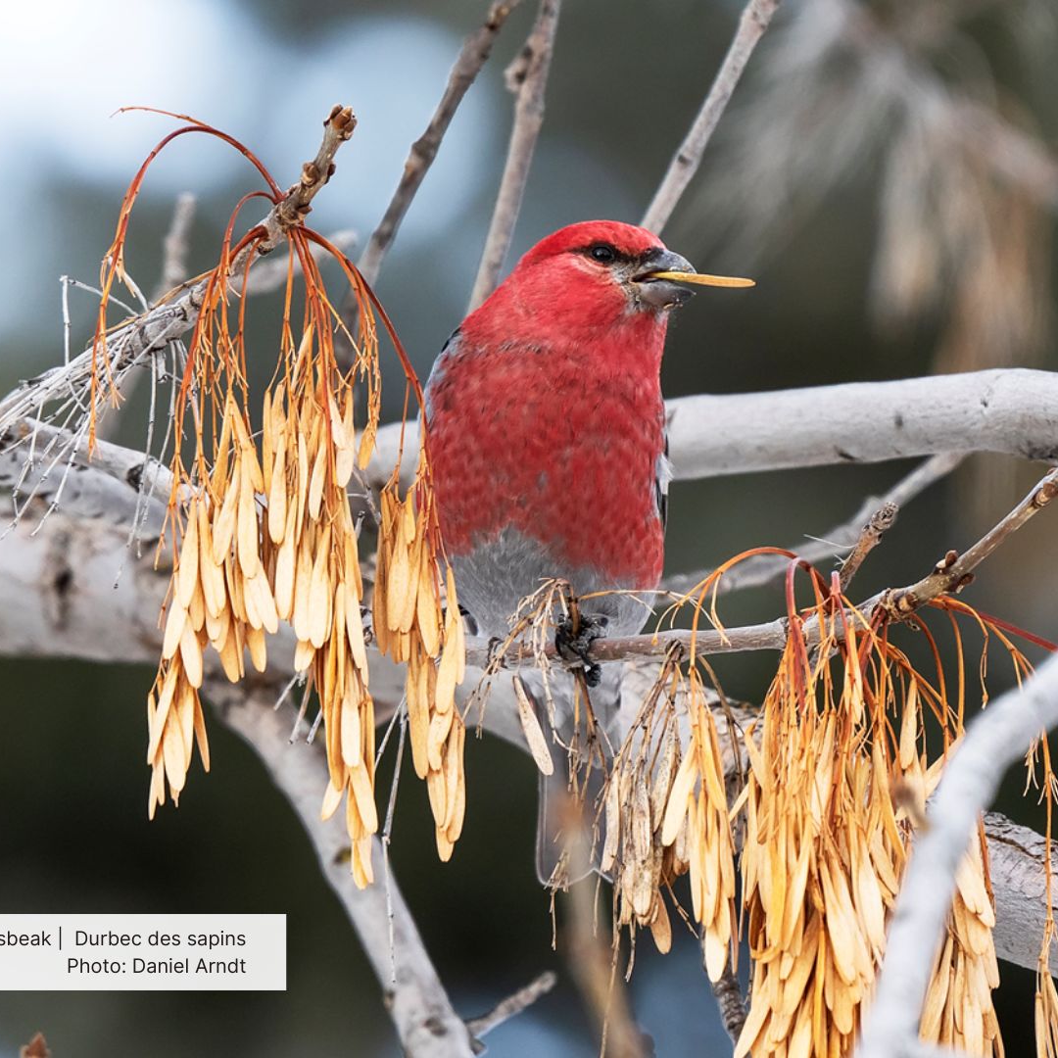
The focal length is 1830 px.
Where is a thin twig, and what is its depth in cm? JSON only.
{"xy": [831, 539], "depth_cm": 62.2}
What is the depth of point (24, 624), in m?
0.654
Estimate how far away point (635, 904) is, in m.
0.349
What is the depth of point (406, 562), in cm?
35.7
